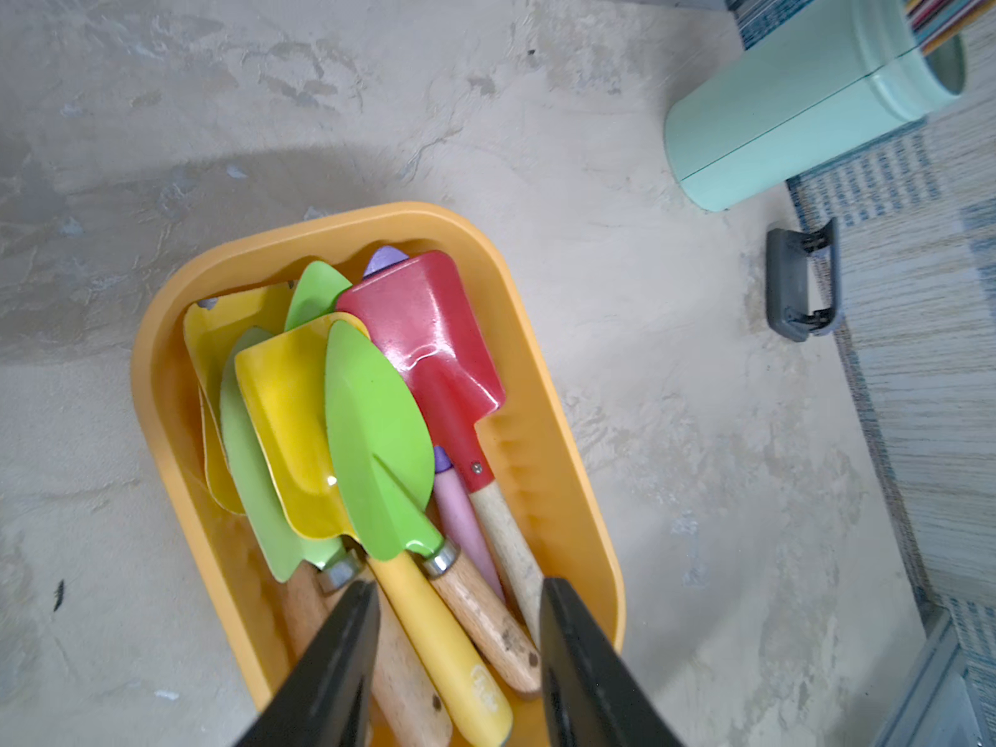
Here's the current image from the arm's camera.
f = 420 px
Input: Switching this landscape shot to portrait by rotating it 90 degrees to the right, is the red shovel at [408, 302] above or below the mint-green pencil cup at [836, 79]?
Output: above
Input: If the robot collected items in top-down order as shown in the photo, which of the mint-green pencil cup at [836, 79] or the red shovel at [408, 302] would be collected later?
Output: the red shovel
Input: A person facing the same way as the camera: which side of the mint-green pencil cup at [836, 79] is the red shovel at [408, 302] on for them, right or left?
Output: left
